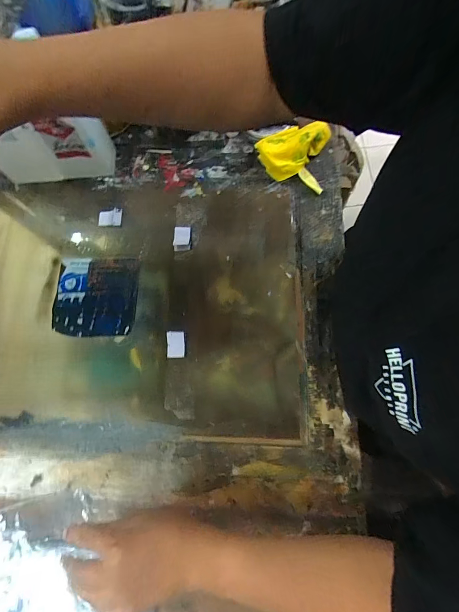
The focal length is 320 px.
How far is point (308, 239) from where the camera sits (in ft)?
1.766

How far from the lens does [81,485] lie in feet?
1.490

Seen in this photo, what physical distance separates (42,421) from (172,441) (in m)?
0.199

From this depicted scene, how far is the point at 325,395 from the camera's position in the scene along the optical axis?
468 mm

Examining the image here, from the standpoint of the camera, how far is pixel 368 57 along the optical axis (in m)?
0.296

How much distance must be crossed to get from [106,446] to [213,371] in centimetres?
22.4

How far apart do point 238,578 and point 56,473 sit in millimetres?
290

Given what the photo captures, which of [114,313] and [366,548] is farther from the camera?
[114,313]

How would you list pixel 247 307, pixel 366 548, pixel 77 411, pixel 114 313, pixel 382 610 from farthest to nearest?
pixel 77 411, pixel 247 307, pixel 114 313, pixel 366 548, pixel 382 610

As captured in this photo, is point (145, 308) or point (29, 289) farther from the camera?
point (145, 308)

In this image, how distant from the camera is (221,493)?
0.443 metres

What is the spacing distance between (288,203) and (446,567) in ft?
1.678

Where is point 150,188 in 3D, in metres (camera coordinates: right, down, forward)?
(-0.142, -0.214, 0.583)

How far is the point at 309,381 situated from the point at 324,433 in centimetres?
7.3

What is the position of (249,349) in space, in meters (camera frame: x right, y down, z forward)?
(0.040, 0.086, 0.644)

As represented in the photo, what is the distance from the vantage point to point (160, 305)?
3.859 ft

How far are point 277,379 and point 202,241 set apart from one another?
0.923 ft

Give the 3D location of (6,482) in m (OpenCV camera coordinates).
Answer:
(-0.317, 0.250, 0.461)

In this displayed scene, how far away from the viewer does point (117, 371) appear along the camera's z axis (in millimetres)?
1208

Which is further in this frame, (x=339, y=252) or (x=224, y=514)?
(x=339, y=252)

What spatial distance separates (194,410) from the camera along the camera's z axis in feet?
1.559

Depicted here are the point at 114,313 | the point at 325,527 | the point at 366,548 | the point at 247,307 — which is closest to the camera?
the point at 366,548

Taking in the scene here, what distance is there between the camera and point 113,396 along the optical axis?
1.214 meters
